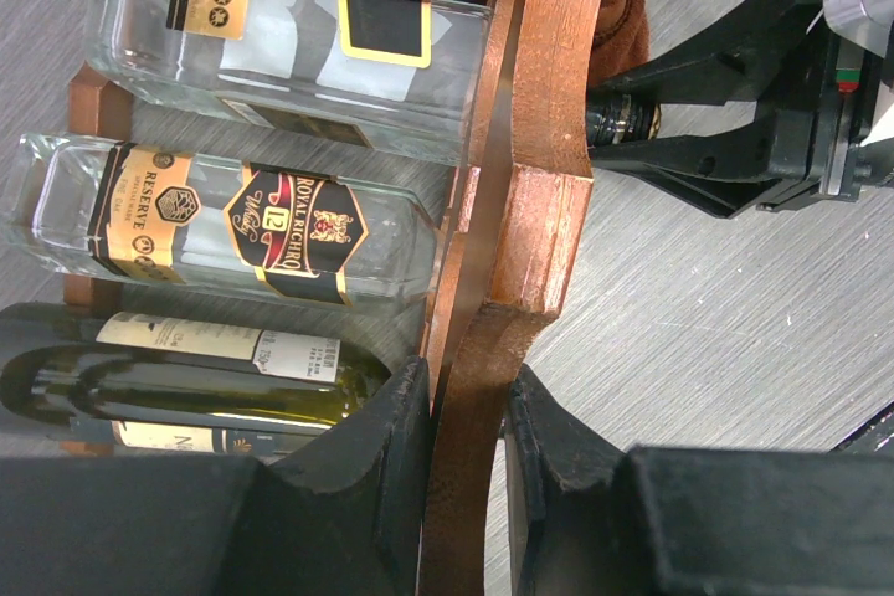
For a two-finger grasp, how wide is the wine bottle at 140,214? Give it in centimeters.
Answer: 7.1 centimeters
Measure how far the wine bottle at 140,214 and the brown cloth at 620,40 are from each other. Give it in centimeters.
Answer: 26.3 centimeters
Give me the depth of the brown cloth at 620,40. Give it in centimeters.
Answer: 29.0 centimeters
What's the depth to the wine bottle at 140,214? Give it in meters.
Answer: 0.258 meters
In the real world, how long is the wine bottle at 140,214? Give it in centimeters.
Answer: 20.7 centimeters
